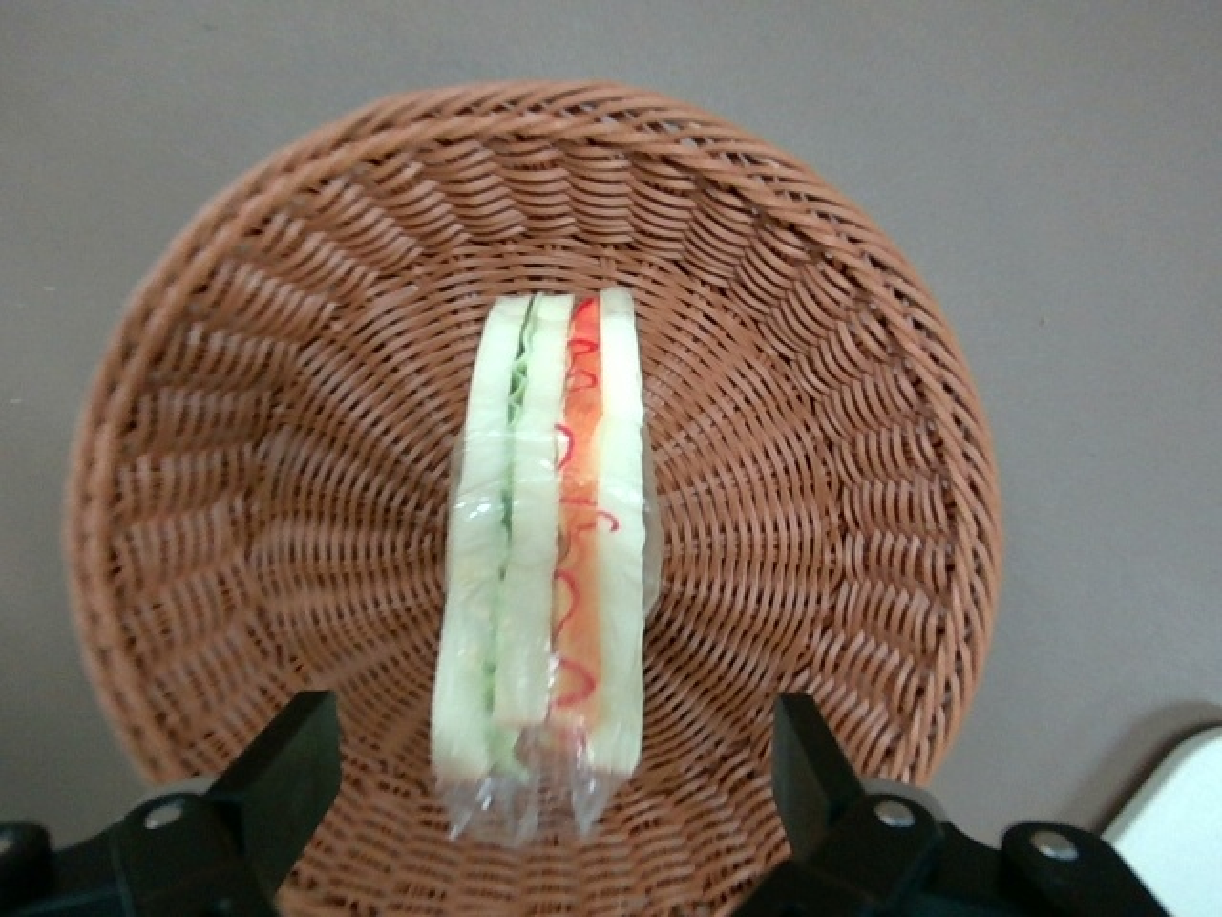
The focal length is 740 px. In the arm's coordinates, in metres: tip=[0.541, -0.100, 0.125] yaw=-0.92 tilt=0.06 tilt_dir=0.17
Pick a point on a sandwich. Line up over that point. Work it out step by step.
Sandwich: at (543, 556)
Where the gripper would land: (561, 704)
Error right in the picture ≈ -0.005 m
Error up in the picture ≈ 0.028 m
Picture right, in the arm's axes = (cos(yaw), sin(yaw)) = (cos(-0.92), sin(-0.92)) = (0.606, -0.796)
Picture up, in the arm's axes = (-sin(yaw), cos(yaw)) = (0.796, 0.606)
Move = error right * picture right + error up * picture up = -0.005 * (0.606, -0.796) + 0.028 * (0.796, 0.606) = (0.019, 0.021) m
Target = tip + move = (0.541, -0.100) + (0.019, 0.021) = (0.560, -0.079) m
Distance to move = sqrt(0.019^2 + 0.021^2) = 0.028 m
Lined up to begin with (within 0.02 m)? 0.028 >= 0.02, so no
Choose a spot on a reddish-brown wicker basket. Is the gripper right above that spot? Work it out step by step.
Reddish-brown wicker basket: at (804, 381)
Where the gripper would land: (561, 704)
Error right in the picture ≈ 0.084 m
Error up in the picture ≈ 0.071 m
Picture right, in the arm's axes = (cos(yaw), sin(yaw)) = (cos(-0.92), sin(-0.92)) = (0.606, -0.796)
Picture up, in the arm's axes = (-sin(yaw), cos(yaw)) = (0.796, 0.606)
Move = error right * picture right + error up * picture up = 0.084 * (0.606, -0.796) + 0.071 * (0.796, 0.606) = (0.107, -0.024) m
Target = tip + move = (0.541, -0.100) + (0.107, -0.024) = (0.648, -0.124) m
Distance to move = sqrt(0.107^2 + (-0.024)^2) = 0.110 m
Lined up (within 0.02 m)? 0.110 >= 0.02, so no
